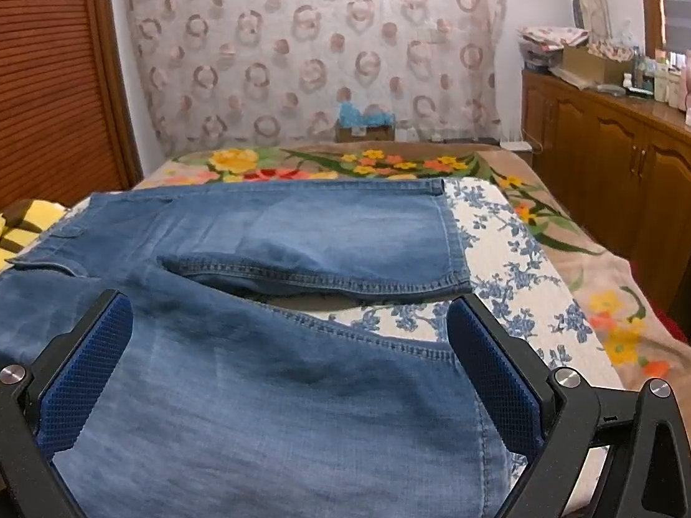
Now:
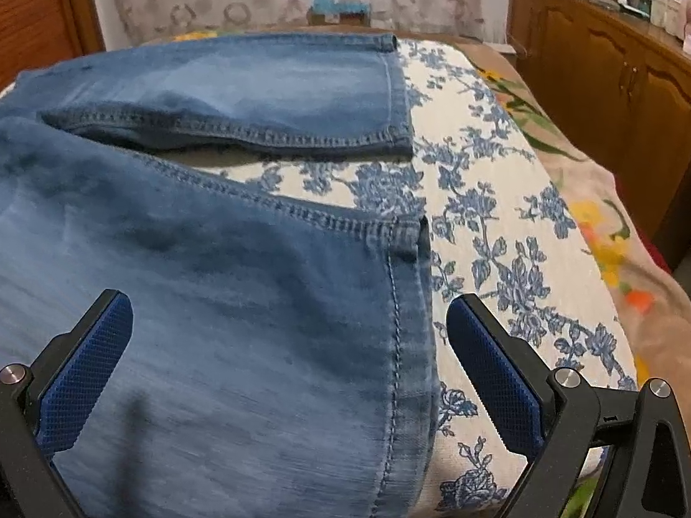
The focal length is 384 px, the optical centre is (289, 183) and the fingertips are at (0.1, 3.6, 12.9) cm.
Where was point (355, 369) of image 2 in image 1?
[457, 446]
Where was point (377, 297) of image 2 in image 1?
[467, 401]
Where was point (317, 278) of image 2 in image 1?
[428, 393]
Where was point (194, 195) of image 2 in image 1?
[333, 342]
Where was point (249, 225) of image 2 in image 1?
[378, 362]
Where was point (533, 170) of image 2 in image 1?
[560, 292]
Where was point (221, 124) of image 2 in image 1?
[329, 278]
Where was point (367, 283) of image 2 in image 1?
[459, 393]
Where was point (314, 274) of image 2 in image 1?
[426, 391]
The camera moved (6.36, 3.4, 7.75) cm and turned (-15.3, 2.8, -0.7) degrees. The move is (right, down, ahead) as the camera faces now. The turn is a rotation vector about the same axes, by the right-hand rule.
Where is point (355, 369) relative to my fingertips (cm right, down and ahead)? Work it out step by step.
Same point in image 1: (457, 446)
Lens distortion: too large to triangulate
Depth ≈ 13.3 cm
Right of the camera ≈ 2.5 cm
Down from the camera ≈ 7.1 cm
Offset = (right, down, depth) - fingertips = (2.5, 7.1, 13.3) - (0.1, 3.6, 12.9) = (2.4, 3.5, 0.4) cm
Would the fingertips close on that exact spot? no
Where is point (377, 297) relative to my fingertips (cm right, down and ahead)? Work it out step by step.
Same point in image 1: (467, 401)
Lens distortion: too large to triangulate
Depth ≈ 15.3 cm
Right of the camera ≈ 3.7 cm
Down from the camera ≈ 4.8 cm
Offset = (right, down, depth) - fingertips = (3.7, 4.8, 15.3) - (0.1, 3.6, 12.9) = (3.6, 1.2, 2.4) cm
Would the fingertips close on that exact spot? no
